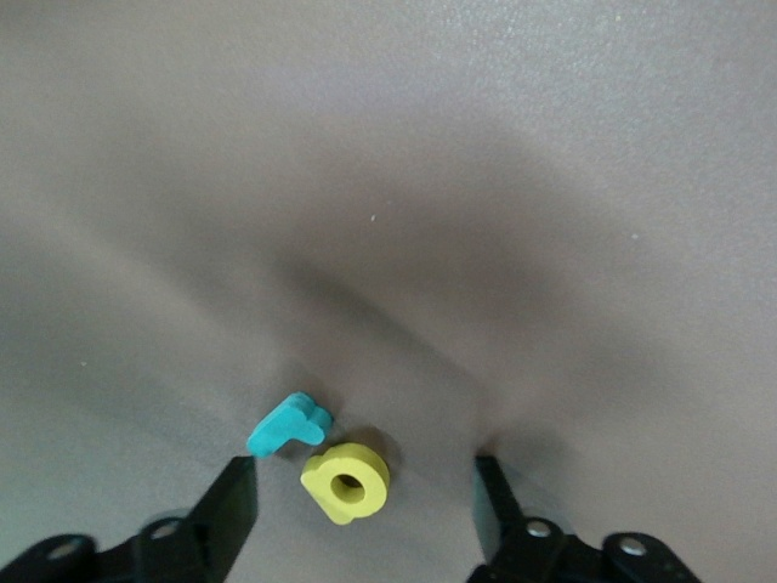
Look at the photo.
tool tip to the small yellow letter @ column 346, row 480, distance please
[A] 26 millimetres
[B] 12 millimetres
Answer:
[B]
